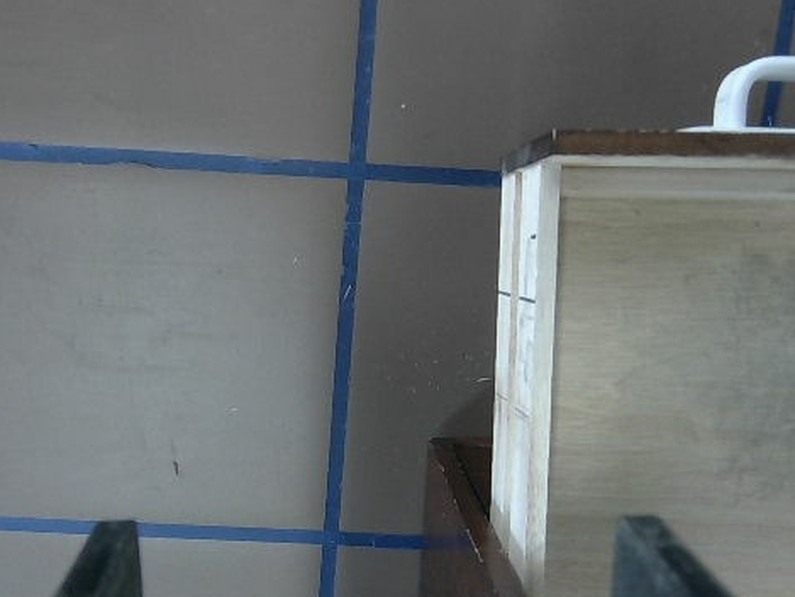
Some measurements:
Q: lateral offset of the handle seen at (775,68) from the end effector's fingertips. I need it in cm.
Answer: Right 17.1 cm
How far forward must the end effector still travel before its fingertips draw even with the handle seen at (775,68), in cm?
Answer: 19.6 cm
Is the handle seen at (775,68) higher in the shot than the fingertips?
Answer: Yes
